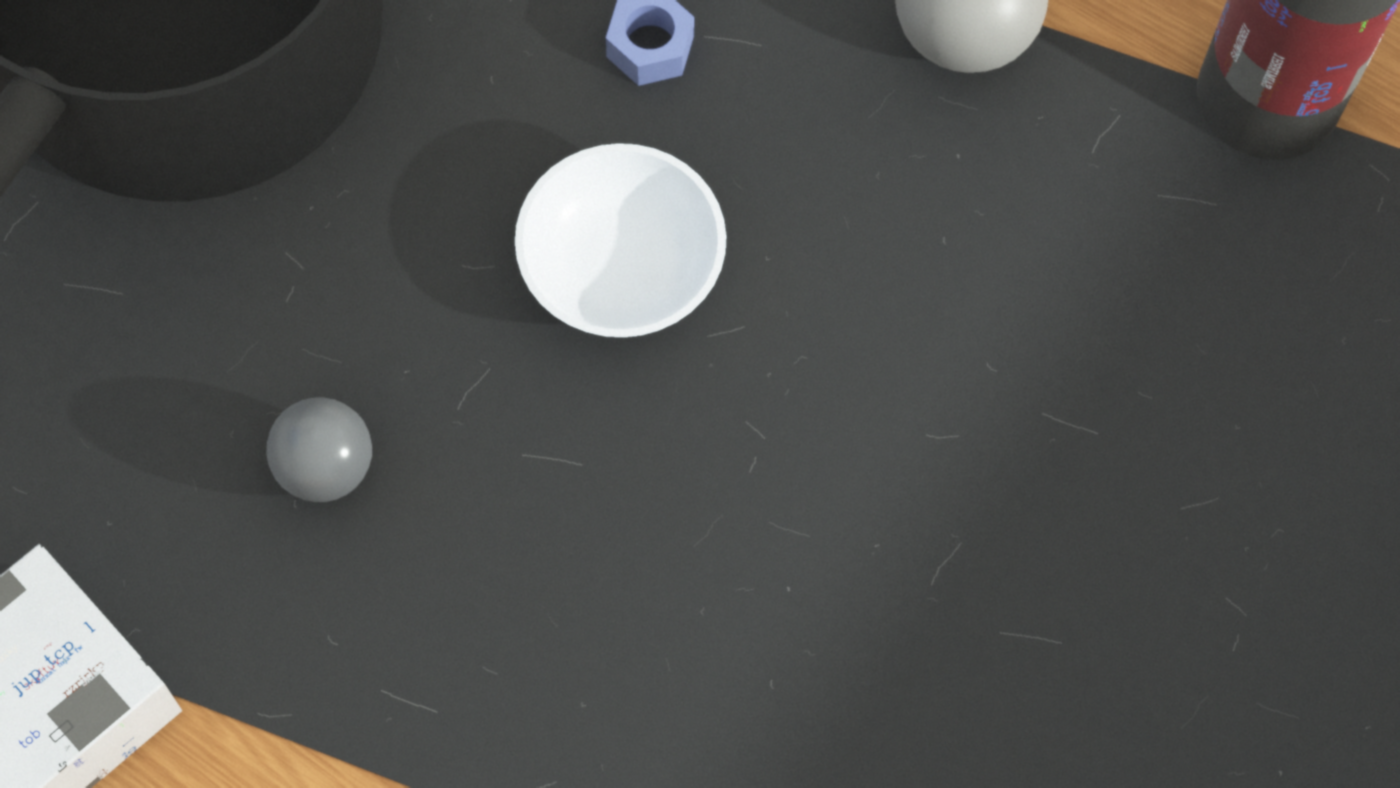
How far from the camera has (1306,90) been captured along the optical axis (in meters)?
1.067

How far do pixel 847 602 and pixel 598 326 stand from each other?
0.144 m

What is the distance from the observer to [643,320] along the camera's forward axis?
108.6 cm

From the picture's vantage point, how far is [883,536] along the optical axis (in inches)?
41.98

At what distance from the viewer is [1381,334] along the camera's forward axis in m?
1.098

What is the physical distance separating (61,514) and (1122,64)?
0.464 metres

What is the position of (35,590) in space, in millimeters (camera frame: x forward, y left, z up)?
(1012, 243, -72)

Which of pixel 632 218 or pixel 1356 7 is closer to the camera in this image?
pixel 1356 7

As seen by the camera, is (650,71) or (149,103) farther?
(650,71)

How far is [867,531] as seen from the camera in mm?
1067

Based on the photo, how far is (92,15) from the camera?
113.8cm

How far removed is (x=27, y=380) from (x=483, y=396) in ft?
0.587

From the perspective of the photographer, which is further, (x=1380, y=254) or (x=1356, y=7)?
(x=1380, y=254)

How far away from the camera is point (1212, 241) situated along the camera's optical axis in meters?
1.112

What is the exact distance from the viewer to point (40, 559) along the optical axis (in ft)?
3.335

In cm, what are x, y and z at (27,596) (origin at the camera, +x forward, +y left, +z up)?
(101.1, 24.6, -7.4)

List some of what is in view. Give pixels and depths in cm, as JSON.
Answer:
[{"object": "ball", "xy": [319, 449], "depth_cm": 103.5}]

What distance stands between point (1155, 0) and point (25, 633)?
523 millimetres
